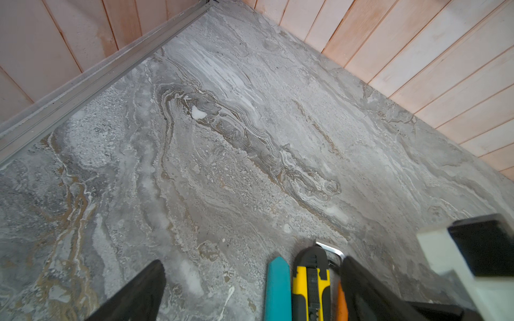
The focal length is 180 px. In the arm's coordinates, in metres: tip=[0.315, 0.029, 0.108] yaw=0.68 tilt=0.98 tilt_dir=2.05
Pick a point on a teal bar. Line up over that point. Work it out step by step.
Teal bar: pixel (277, 306)
Spot straight below the gripper: (220, 268)
Error right in the image ~ 0.056 m
Error up in the image ~ -0.031 m
Image right, in the arm's axes = (cos(yaw), sin(yaw)) = (cos(0.68), sin(0.68)) = (0.778, 0.629)
Image up, in the arm's axes = (-sin(yaw), cos(yaw)) = (-0.629, 0.778)
Move = error right * image right + error up * image up = 0.056 * (0.778, 0.629) + (-0.031) * (-0.629, 0.778) = (0.063, 0.011) m
Goal = tip + move = (0.315, 0.029) + (0.063, 0.011) = (0.378, 0.040) m
Distance to move = sqrt(0.063**2 + 0.011**2) = 0.064 m
Lined up before the move (within 0.02 m)? 0.064 >= 0.02, so no
